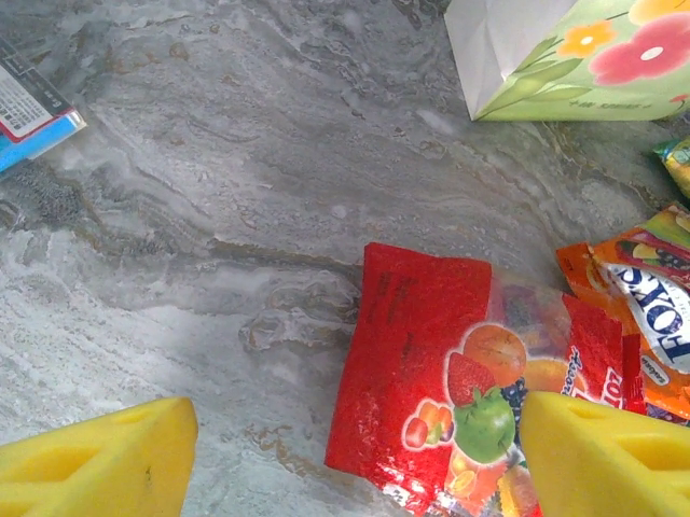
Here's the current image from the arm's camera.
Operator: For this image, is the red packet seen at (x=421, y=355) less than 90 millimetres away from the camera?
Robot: No.
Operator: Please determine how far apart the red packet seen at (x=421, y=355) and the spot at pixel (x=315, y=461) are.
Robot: 94 millimetres.
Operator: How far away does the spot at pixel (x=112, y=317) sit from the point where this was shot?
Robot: 249 millimetres.
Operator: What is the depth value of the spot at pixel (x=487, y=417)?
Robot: 221 millimetres.
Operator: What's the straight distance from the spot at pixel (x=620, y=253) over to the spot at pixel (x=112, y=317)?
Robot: 345 millimetres.
